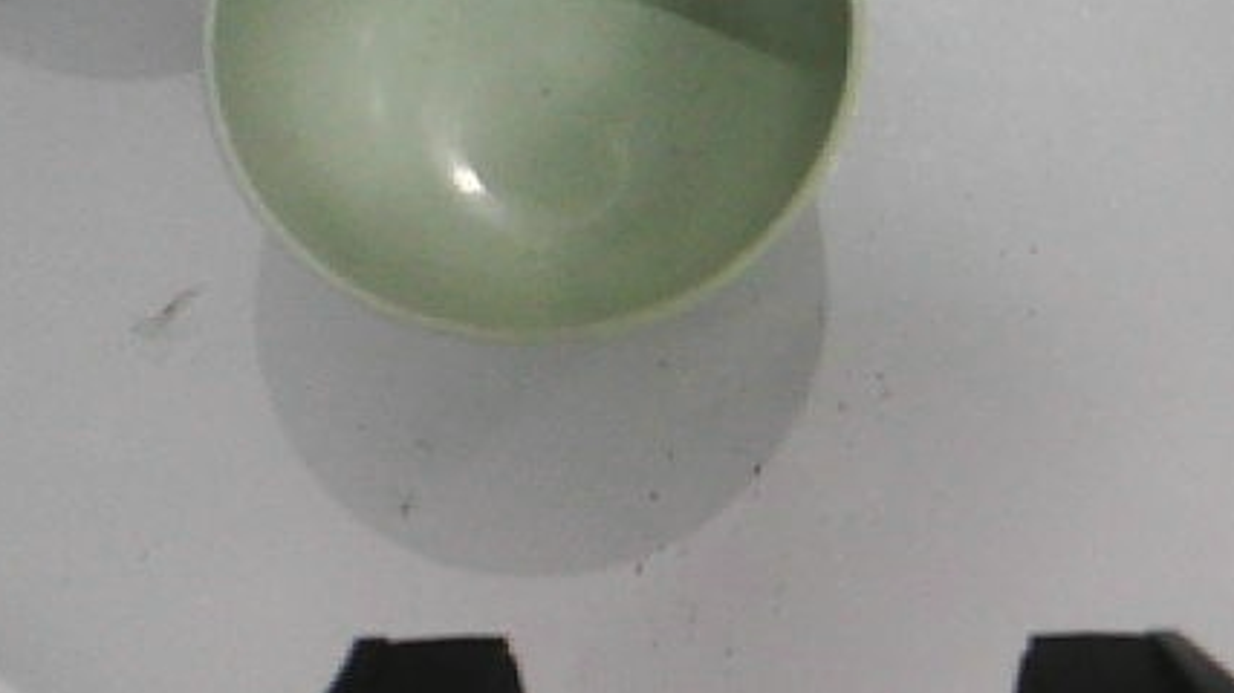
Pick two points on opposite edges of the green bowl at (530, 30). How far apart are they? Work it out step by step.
Physical size ≈ 12.9 cm
Edges: (209, 37), (853, 37)
Size in the image = 853 - 209 = 644 px
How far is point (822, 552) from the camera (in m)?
0.33
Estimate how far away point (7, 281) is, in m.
0.34
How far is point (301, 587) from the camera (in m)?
0.33
